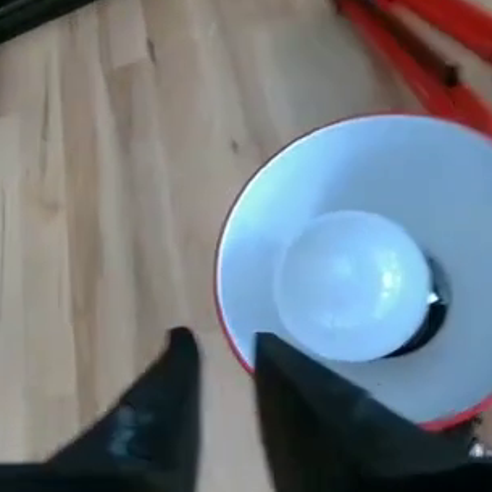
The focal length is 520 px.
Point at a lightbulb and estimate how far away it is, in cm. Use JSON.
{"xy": [352, 270], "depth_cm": 18.7}
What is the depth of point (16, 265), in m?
0.425
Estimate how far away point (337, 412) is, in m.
0.070
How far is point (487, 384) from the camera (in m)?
0.171
